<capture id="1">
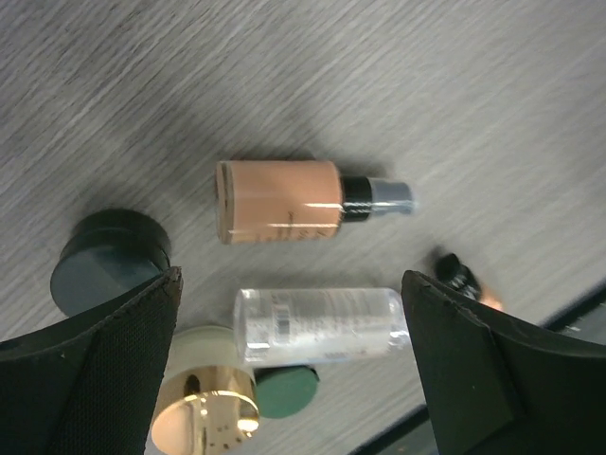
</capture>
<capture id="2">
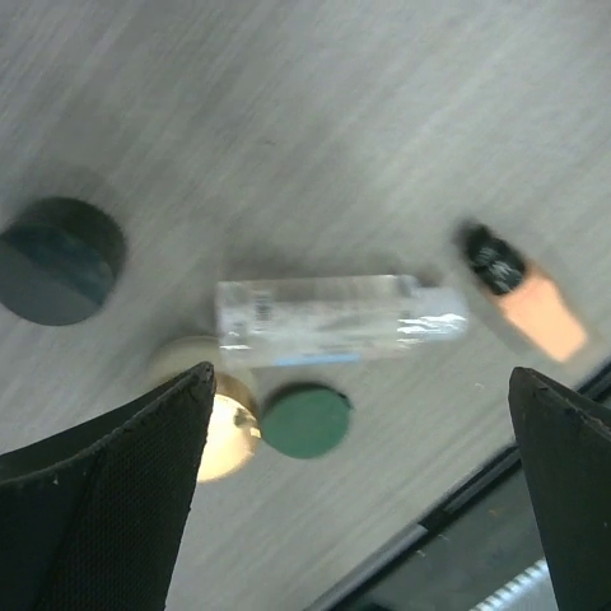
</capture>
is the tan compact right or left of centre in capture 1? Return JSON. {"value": "left"}
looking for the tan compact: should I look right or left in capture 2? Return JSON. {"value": "right"}
